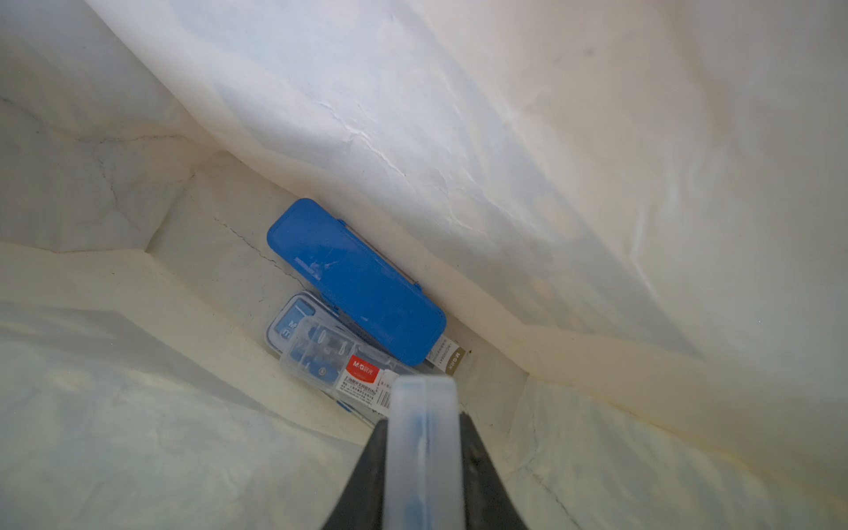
Prompt: Does the red label at pixel <362, 369> need to move down or up in the image so that it reaches the blue case at pixel <357, 284>?
Response: Up

Prompt: Which lateral direction should the end effector move to line up with the blue case at pixel <357, 284>?
Response: Left

Prompt: Judging by the picture, is the red label at pixel <362, 369> right of the gripper or left of it?
Response: Left

